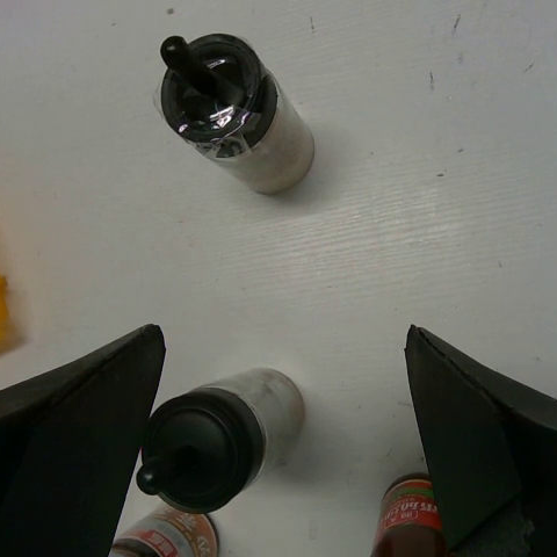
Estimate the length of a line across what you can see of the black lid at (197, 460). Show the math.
Physical size: about 6.3 cm
Edges: (180, 508), (224, 391)
Size in the image = sqrt((224 - 180)^2 + (508 - 391)^2) = 125 px
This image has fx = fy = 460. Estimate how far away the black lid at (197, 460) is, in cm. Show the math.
Depth = focal length * physical size / size in the image = 460 * 6.3 / 125 = 23.2 cm
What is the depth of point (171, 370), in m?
0.362
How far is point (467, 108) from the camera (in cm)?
31.5
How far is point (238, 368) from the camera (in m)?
0.348
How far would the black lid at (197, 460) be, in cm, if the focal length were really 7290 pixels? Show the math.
Depth = focal length * physical size / size in the image = 7290 * 6.3 / 125 = 367.4 cm
